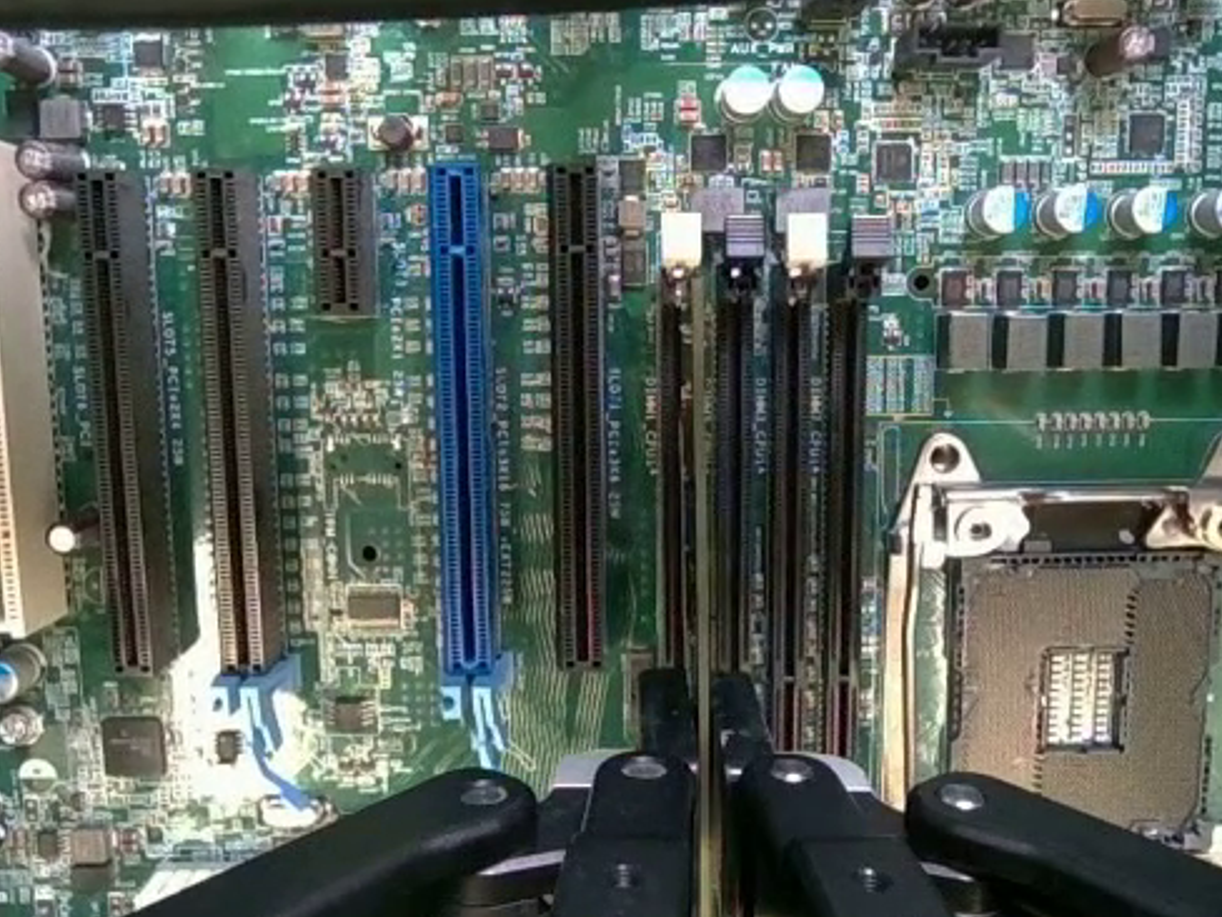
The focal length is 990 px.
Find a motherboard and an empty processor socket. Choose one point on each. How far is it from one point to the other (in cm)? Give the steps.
Motherboard: pixel (371, 507), depth ≈ 18.5 cm
Empty processor socket: pixel (1085, 672), depth ≈ 18.8 cm
Difference in the image plane ≈ 14.0 cm
Depth difference = 18.8 - 18.5 = 0.3 cm
Total distance = √(difference in the image plane² + depth difference²) = √(14.0² + 0.3²) = 14.0 cm
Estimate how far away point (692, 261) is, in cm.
16.3
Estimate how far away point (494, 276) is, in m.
0.18
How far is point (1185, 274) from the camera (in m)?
0.18
